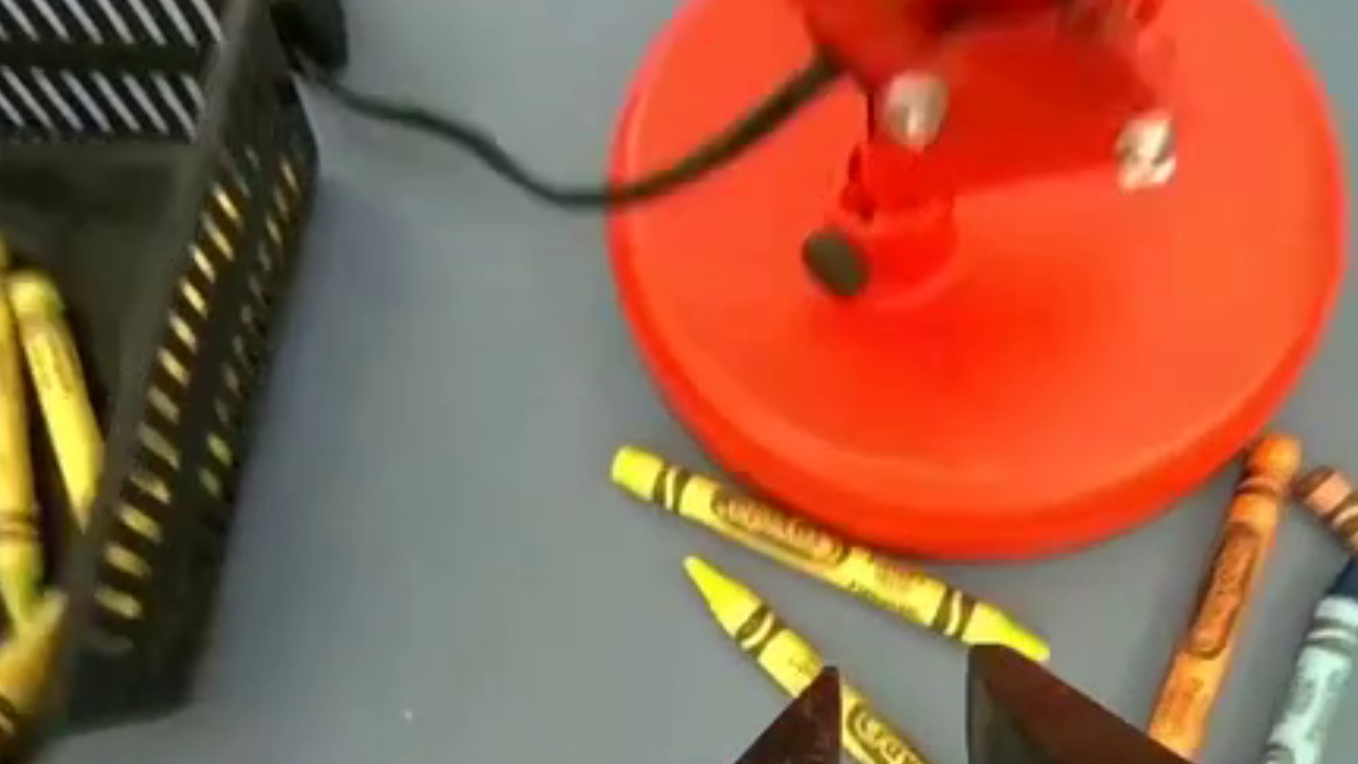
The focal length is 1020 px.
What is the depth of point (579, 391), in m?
0.215
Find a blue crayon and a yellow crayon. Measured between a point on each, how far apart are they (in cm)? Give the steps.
Blue crayon: pixel (1309, 715), depth: about 18.5 cm
Yellow crayon: pixel (734, 514), depth: about 19.8 cm
Offset in the image plane: about 11.2 cm
Depth offset = 19.8 - 18.5 = 1.3 cm
Straight-line distance = sqrt(offset in the image plane^2 + depth offset^2) = sqrt(11.2^2 + 1.3^2) = 11.3 cm
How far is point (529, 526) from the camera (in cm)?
20.7
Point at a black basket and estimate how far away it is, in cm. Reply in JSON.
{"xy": [36, 89], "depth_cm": 22.2}
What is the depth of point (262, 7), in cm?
18.8
